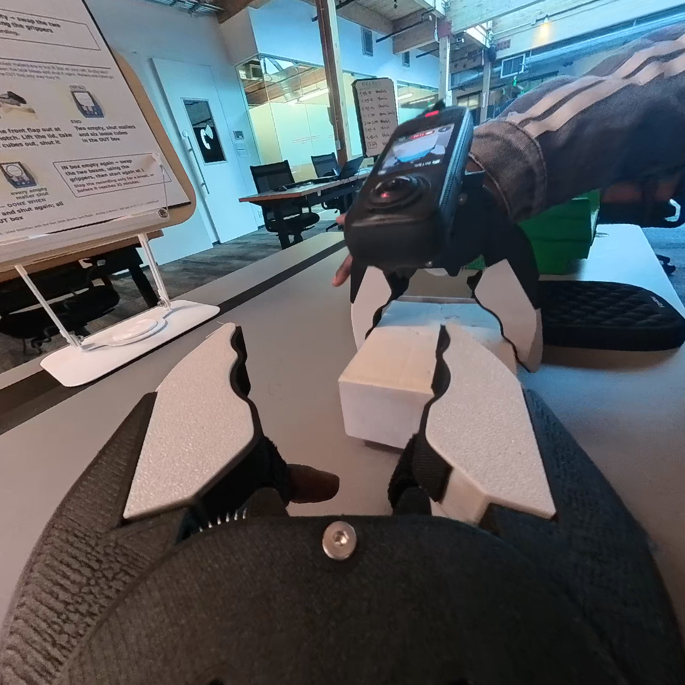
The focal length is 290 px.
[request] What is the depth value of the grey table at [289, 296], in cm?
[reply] I'd say 50.7 cm.
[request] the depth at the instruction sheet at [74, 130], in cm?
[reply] Looks like 35.9 cm.
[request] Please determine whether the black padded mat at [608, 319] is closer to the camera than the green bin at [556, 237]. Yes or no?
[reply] Yes.
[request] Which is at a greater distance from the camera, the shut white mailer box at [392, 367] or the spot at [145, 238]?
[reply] Probably the spot at [145, 238].
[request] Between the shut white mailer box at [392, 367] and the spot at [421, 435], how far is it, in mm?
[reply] Around 129 mm, point to point.
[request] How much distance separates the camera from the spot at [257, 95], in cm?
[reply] Maybe 481.4 cm.
